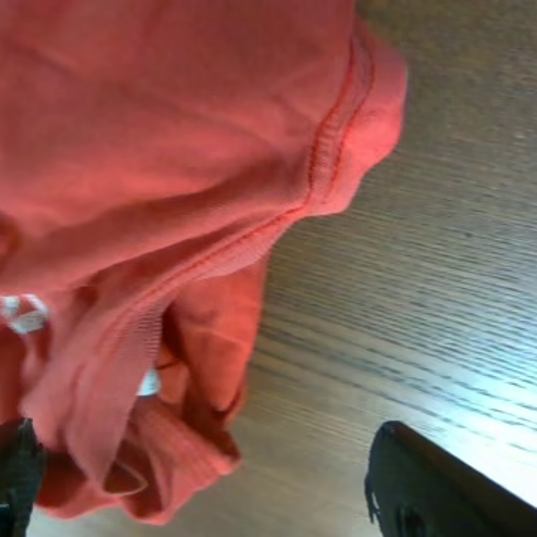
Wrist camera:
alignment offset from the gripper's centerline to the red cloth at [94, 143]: 4 centimetres left and 4 centimetres up
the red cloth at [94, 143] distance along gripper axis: 9 centimetres
